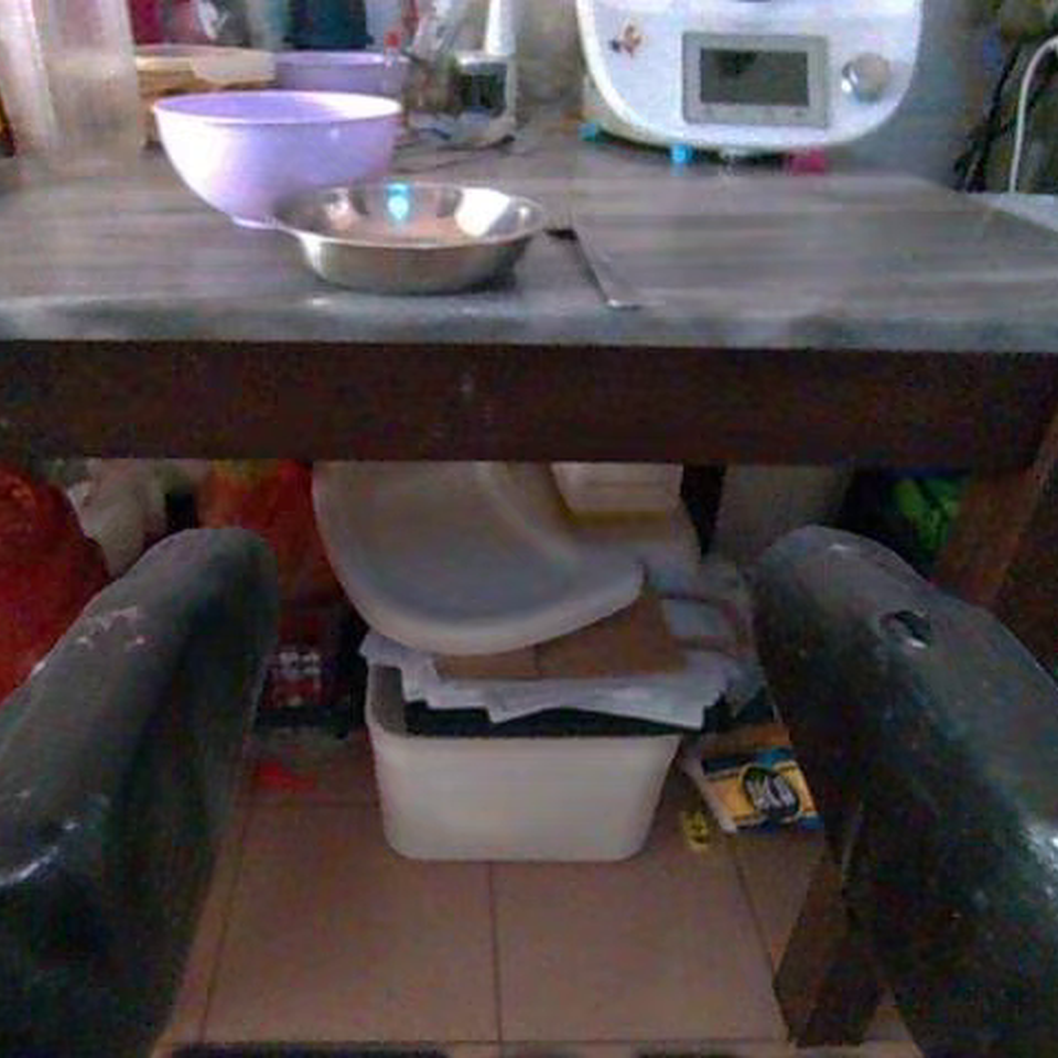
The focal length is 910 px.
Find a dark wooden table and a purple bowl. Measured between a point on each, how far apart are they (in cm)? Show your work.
Dark wooden table: at (411, 397), depth ≈ 43.3 cm
Purple bowl: at (274, 148), depth ≈ 46.5 cm
Difference across the image ≈ 15.3 cm
Depth difference = 46.5 − 43.3 = 3.2 cm
Distance = √(difference across the image² + depth difference²) = √(15.3² + 3.2²) = 15.6 cm
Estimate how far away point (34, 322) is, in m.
0.406
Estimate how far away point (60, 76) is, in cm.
62.0
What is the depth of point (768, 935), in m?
0.897
